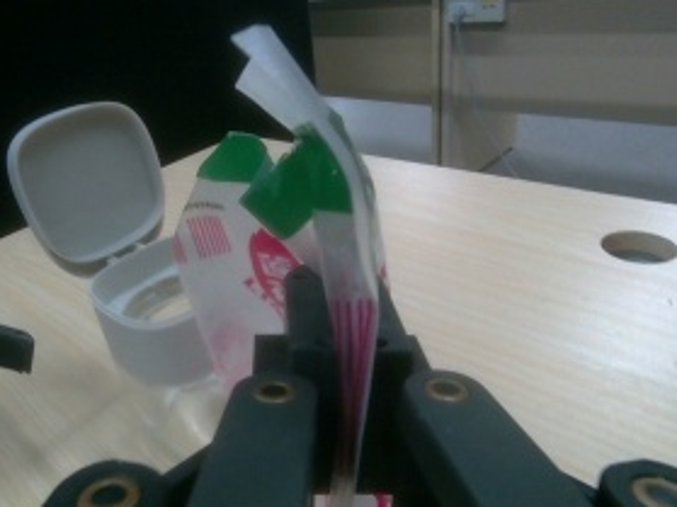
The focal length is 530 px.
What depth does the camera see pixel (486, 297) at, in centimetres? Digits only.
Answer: 38.3
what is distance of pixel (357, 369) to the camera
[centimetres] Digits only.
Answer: 7.7
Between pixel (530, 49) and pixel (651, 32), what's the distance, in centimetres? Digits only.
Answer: 27.9
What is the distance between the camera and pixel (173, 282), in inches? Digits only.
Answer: 11.1
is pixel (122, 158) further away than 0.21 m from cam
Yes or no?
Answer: Yes
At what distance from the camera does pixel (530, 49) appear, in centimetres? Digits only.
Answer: 153.4
